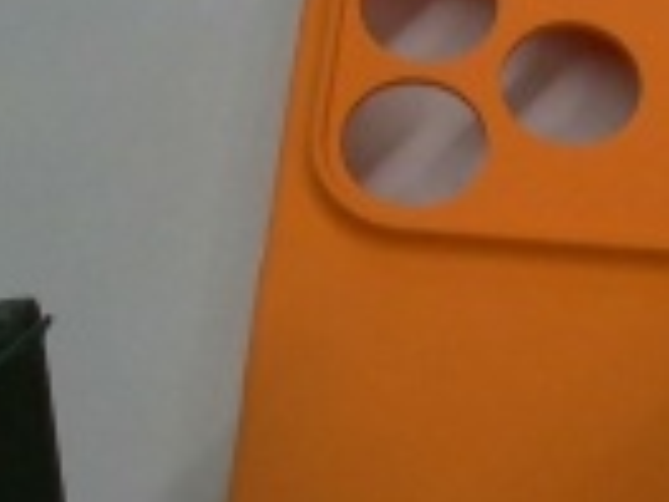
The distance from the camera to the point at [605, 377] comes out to 11.9 centimetres.
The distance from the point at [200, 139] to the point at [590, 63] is 5.1 centimetres.
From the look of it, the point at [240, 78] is 14.9 centimetres from the camera.
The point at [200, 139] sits 14.7 centimetres from the camera.
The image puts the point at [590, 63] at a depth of 13.8 centimetres.
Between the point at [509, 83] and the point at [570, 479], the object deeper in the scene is the point at [509, 83].
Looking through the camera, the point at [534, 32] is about 13.5 centimetres away.
